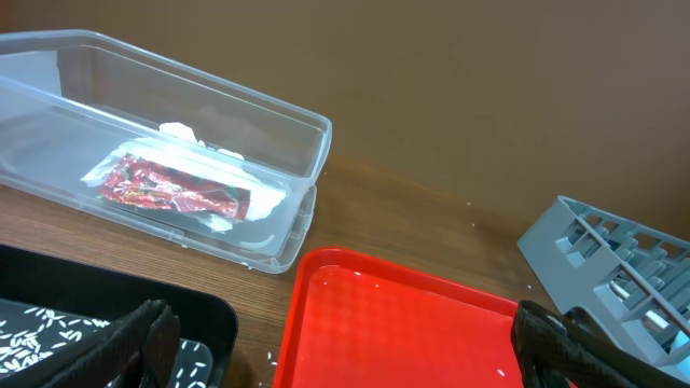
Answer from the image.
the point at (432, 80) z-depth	55.9 centimeters
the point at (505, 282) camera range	47.1 centimeters
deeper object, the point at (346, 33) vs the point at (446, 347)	The point at (346, 33)
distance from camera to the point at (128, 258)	29.4 centimeters
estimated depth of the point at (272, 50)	53.4 centimeters
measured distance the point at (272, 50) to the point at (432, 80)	25.6 centimeters
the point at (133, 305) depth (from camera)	24.1 centimeters
